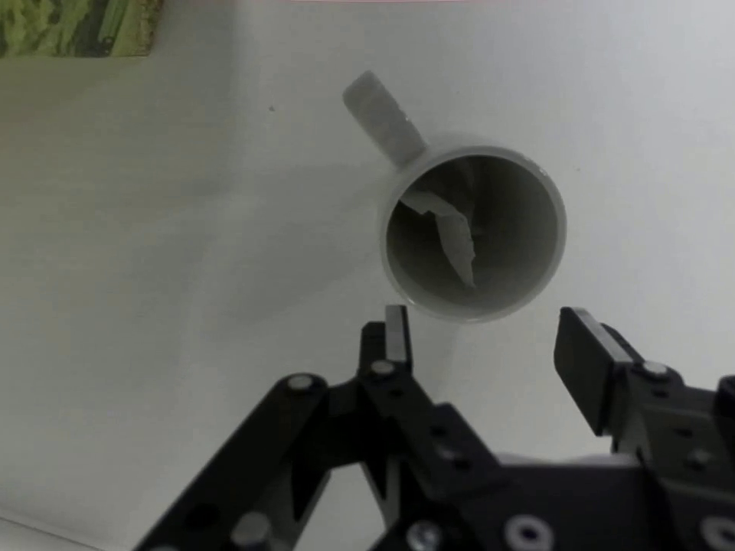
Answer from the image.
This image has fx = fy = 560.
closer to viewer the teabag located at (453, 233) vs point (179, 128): teabag located at (453, 233)
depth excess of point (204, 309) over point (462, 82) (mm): 50
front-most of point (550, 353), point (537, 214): point (537, 214)
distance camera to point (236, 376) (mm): 349
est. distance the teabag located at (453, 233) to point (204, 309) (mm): 171
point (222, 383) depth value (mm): 351
